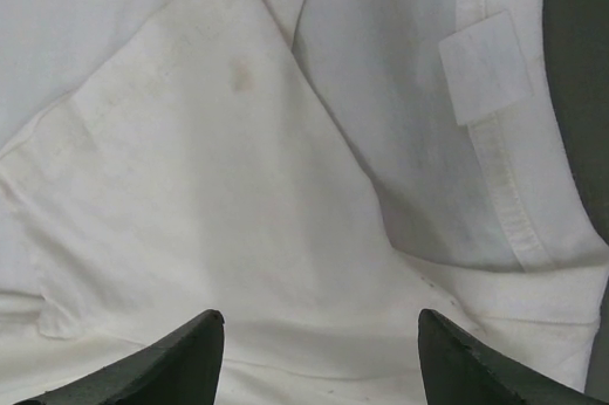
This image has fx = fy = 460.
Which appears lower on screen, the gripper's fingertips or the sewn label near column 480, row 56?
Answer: the gripper's fingertips
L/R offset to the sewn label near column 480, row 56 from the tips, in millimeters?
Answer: 57 millimeters right
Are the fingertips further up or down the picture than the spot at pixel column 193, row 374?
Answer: up
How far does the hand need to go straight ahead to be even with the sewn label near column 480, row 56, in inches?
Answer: 3.0 inches
